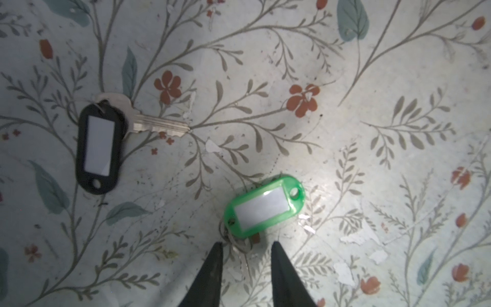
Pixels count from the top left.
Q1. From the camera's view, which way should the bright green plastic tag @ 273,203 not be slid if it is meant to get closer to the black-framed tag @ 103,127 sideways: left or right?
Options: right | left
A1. right

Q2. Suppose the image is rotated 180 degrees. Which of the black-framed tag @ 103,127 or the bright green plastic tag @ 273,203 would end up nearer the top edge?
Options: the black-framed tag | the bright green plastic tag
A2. the bright green plastic tag

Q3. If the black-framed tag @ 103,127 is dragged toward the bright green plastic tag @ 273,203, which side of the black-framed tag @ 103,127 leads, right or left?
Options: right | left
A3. right

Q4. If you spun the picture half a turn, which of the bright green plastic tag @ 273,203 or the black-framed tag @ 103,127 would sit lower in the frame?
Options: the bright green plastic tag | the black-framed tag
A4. the black-framed tag

